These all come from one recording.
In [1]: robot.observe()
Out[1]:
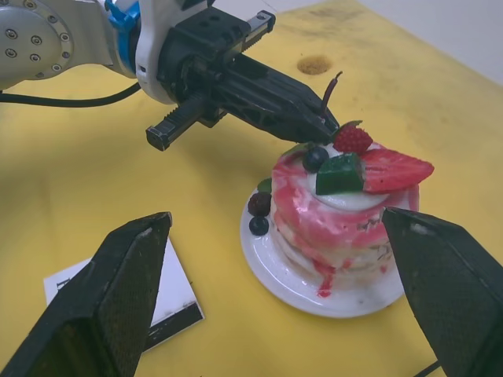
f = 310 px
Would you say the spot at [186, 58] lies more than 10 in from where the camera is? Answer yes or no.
No.

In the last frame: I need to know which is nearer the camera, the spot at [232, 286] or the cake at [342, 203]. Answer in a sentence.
Depth-wise, of the spot at [232, 286] and the cake at [342, 203], the nearer is the cake at [342, 203].

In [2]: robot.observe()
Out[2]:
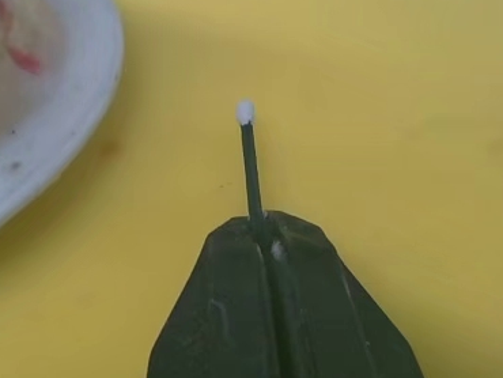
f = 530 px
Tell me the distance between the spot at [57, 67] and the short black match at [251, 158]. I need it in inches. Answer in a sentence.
The spot at [57, 67] and the short black match at [251, 158] sit about 1.9 in from each other.

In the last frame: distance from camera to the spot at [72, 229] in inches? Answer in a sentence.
The spot at [72, 229] has a depth from the camera of 4.4 in.

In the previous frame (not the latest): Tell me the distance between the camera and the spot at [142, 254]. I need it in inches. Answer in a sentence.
The distance from the camera to the spot at [142, 254] is 3.0 in.

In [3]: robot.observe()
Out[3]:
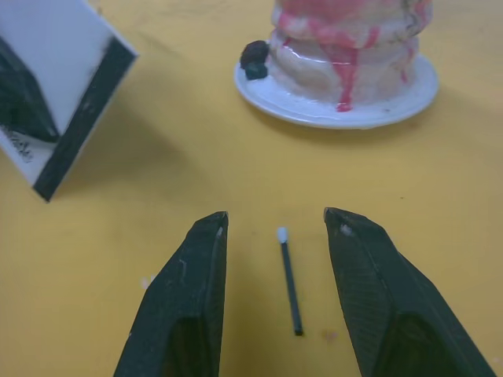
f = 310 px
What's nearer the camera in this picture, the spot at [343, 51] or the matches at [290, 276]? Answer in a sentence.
Between the spot at [343, 51] and the matches at [290, 276], the one that comes first in depth is the matches at [290, 276].

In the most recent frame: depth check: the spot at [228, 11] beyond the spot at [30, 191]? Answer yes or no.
Yes.

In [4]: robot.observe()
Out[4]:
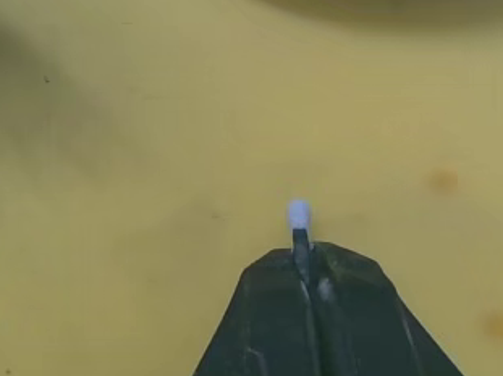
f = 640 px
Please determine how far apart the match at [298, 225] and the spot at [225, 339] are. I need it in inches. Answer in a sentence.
The distance from the match at [298, 225] to the spot at [225, 339] is 1.5 in.

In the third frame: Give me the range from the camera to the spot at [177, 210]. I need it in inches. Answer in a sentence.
From the look of it, the spot at [177, 210] is 5.2 in from the camera.

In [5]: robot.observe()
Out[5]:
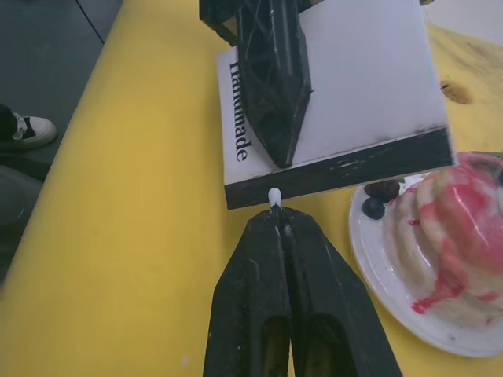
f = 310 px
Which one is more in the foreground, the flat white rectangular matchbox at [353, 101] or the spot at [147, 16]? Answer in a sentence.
Of the flat white rectangular matchbox at [353, 101] and the spot at [147, 16], nearest the camera position is the flat white rectangular matchbox at [353, 101].

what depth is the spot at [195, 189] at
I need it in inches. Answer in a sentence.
Relative to the camera, the spot at [195, 189] sits at a depth of 7.1 in.

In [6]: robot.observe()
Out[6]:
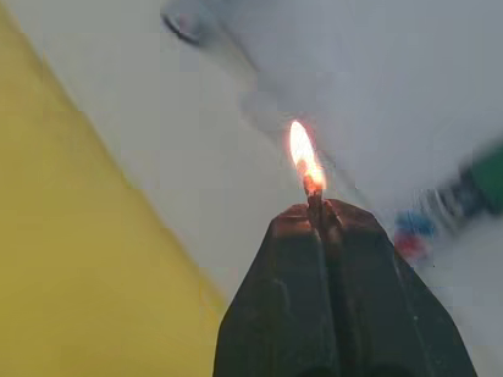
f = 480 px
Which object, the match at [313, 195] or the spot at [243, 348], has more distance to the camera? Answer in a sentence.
Measured from the camera, the farther of the match at [313, 195] and the spot at [243, 348] is the match at [313, 195].

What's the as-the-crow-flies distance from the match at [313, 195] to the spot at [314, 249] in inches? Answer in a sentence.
distance from the match at [313, 195] to the spot at [314, 249] is roughly 0.9 in

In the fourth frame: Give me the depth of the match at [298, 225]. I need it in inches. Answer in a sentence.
In camera coordinates, the match at [298, 225] has a depth of 4.3 in.

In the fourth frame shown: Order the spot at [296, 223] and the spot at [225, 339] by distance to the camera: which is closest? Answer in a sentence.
Between the spot at [225, 339] and the spot at [296, 223], the nearer to the camera turns out to be the spot at [225, 339].

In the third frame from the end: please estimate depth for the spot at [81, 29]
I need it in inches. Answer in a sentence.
The distance between the lens and the spot at [81, 29] is 5.9 in.

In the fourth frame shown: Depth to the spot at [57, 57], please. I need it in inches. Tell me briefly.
The depth at the spot at [57, 57] is 5.6 in.

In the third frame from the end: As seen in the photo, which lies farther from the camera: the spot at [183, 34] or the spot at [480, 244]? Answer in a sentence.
Between the spot at [183, 34] and the spot at [480, 244], the object deeper in the scene is the spot at [183, 34].

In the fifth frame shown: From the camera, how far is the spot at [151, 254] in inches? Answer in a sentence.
From where the picture was taken, the spot at [151, 254] is about 6.1 in away.

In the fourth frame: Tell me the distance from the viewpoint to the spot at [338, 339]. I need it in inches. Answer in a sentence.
From where the picture was taken, the spot at [338, 339] is about 2.8 in away.

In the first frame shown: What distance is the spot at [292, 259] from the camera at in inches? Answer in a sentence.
From where the picture was taken, the spot at [292, 259] is about 7.4 in away.

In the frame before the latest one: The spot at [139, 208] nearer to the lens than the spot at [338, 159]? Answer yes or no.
No.

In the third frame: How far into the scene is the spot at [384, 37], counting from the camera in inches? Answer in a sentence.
In camera coordinates, the spot at [384, 37] has a depth of 5.4 in.

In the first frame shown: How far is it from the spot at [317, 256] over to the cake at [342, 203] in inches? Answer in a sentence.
The spot at [317, 256] and the cake at [342, 203] are 1.4 in apart.

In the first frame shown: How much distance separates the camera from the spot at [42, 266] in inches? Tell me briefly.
The spot at [42, 266] sits 8.7 in from the camera.

